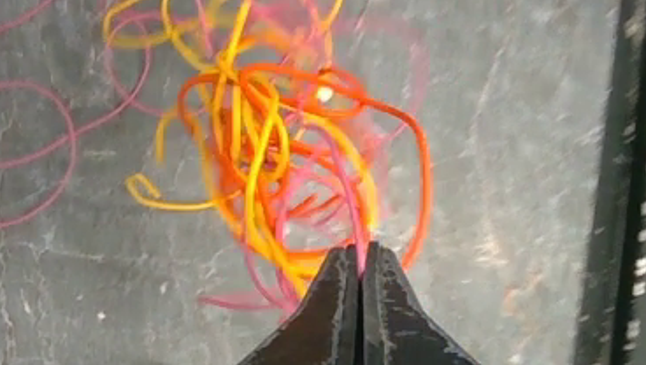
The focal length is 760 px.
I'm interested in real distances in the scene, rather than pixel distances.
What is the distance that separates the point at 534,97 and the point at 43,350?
25.7 cm

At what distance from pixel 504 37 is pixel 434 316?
147 millimetres

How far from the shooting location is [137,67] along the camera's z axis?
0.328m

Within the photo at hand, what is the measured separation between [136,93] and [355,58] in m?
0.102

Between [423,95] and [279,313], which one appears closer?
[279,313]

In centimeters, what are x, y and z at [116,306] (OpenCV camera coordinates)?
(-8.2, 4.9, 31.0)

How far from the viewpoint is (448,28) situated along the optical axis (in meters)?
0.375

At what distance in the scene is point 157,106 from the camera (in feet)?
1.074

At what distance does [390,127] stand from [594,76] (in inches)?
4.88

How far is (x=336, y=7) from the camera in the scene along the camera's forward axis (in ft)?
1.178

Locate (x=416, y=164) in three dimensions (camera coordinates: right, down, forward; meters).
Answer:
(0.045, -0.009, 0.358)

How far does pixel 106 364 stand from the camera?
306mm

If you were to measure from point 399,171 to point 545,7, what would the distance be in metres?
0.126

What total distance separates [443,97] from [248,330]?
0.145m

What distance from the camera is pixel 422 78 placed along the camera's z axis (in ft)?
1.202

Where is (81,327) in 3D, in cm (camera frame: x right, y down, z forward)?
(-9.4, 5.7, 30.5)

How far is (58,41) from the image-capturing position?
320 mm

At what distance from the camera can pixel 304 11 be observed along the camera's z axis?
354mm

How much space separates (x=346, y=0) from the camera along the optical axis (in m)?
0.361

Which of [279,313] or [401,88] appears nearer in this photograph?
[279,313]
